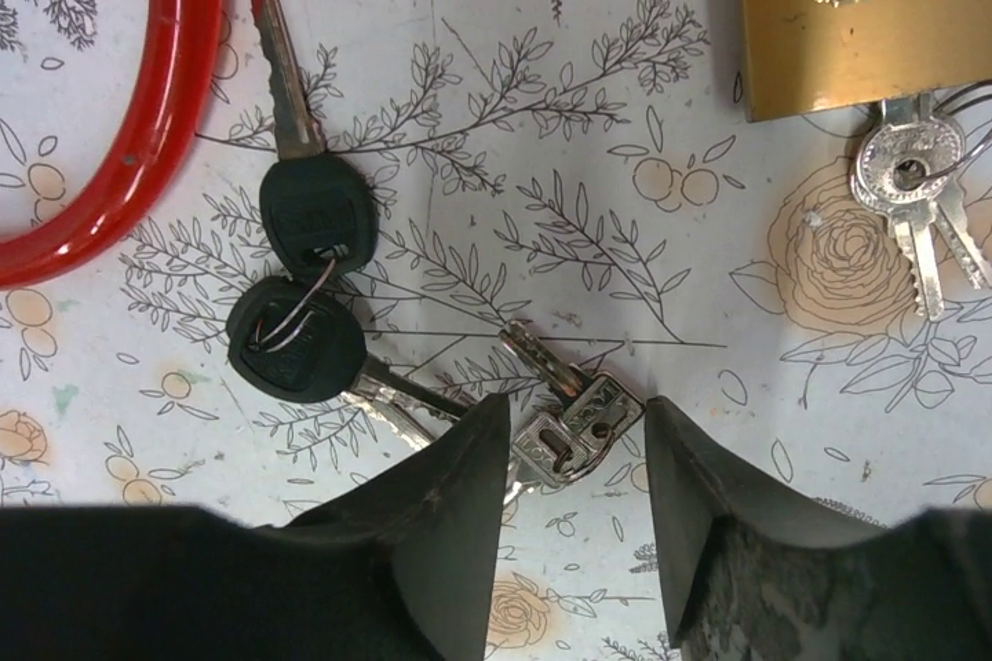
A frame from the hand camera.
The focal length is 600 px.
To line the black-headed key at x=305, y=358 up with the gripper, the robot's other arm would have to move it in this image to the right.
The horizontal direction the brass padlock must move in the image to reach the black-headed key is left.
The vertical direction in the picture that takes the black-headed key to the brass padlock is up.
